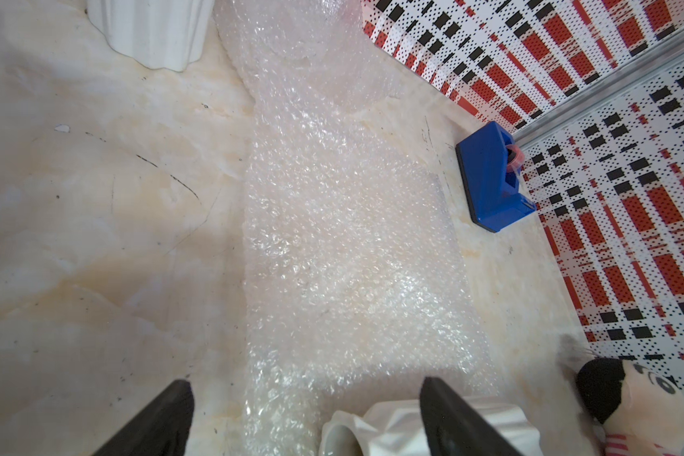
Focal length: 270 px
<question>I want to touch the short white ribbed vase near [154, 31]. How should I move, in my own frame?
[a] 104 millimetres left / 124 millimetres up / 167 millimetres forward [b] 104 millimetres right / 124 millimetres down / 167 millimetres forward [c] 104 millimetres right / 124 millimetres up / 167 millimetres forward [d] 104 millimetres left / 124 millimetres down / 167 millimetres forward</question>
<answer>a</answer>
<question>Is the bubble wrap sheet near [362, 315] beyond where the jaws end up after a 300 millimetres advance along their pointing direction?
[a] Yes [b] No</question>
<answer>b</answer>
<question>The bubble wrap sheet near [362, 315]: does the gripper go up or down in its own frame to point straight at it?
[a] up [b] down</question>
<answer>b</answer>
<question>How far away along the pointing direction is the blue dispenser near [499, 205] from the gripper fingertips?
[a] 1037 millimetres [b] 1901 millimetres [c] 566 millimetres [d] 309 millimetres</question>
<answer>d</answer>
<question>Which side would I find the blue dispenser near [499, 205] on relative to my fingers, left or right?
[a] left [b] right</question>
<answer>b</answer>
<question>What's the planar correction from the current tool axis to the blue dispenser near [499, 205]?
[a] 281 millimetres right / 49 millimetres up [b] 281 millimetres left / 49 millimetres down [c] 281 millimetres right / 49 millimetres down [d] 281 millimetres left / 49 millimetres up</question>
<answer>c</answer>
